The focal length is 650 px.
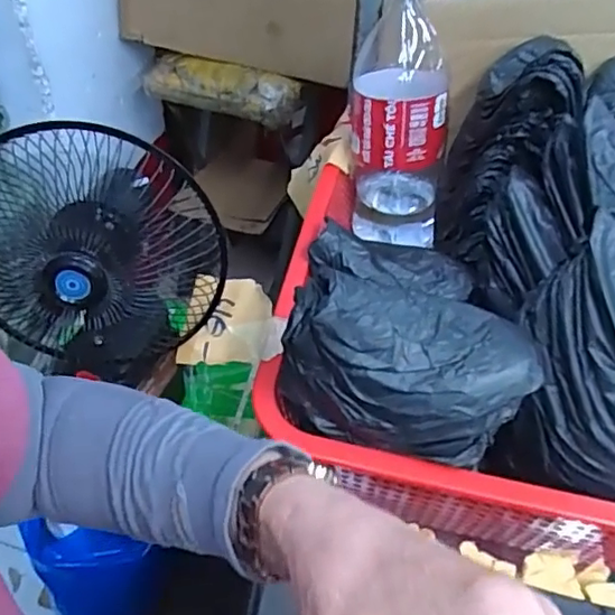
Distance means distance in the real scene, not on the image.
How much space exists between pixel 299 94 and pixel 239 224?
1.074 ft

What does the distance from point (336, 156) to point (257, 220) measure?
77.4 cm

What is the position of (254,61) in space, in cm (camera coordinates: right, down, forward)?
(-10.4, -48.3, 123.3)

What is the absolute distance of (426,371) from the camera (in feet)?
1.35

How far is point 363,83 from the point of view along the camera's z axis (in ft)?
2.22

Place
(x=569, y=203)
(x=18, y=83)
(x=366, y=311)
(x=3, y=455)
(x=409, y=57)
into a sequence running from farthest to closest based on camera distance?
(x=18, y=83)
(x=409, y=57)
(x=569, y=203)
(x=366, y=311)
(x=3, y=455)

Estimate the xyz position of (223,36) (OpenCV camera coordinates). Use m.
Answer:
(-0.158, -0.510, 1.177)

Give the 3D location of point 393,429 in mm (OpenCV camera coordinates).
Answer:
(54, 77, 423)

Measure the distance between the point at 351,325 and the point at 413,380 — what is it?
0.05m

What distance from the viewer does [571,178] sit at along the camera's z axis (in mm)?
494

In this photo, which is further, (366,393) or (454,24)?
(454,24)

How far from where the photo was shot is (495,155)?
0.57 meters

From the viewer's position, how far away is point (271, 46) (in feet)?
3.92

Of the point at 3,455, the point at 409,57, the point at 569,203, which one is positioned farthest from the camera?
the point at 409,57

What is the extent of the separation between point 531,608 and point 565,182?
1.268ft

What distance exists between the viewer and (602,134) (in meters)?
0.47

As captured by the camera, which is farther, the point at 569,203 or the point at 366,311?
the point at 569,203

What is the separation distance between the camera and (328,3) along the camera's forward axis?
113.1 centimetres

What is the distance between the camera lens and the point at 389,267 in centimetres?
56.8

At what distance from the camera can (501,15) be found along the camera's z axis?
66.3cm

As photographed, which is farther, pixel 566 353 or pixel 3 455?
pixel 566 353

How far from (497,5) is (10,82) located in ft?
2.81

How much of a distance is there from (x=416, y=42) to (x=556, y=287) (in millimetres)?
327
